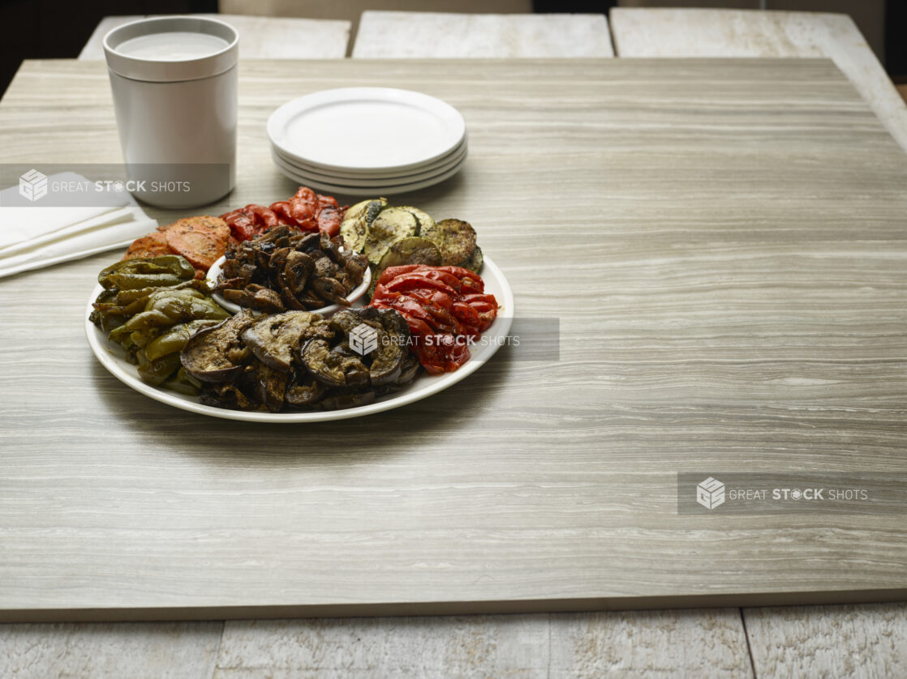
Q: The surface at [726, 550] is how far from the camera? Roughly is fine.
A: 102 centimetres
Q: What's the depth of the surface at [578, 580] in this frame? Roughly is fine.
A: 99 centimetres
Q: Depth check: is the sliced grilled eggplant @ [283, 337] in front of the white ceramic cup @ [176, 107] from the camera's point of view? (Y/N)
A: Y
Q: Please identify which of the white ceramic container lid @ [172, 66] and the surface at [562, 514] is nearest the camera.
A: The surface at [562, 514]
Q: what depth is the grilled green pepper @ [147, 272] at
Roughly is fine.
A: 119 centimetres
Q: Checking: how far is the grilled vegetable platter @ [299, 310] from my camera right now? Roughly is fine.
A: 114 centimetres
